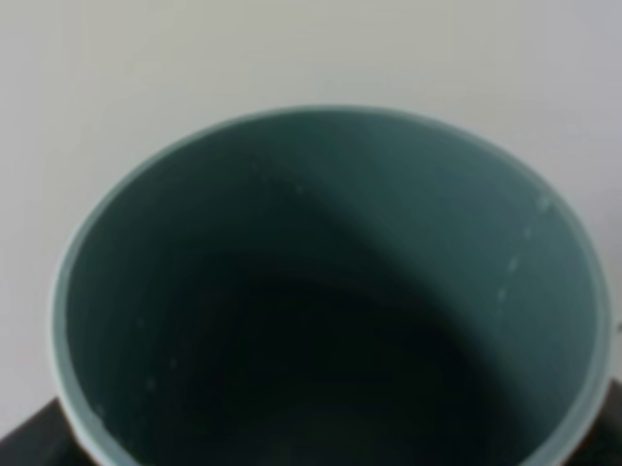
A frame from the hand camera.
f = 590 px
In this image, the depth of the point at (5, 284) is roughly 0.242 metres.
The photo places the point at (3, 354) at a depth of 0.230 metres.
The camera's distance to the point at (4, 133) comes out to 0.271 metres.
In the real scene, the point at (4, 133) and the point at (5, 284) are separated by 0.075 metres, point to point.
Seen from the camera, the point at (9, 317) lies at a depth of 0.236 metres.
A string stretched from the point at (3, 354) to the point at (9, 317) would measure 0.015 metres.
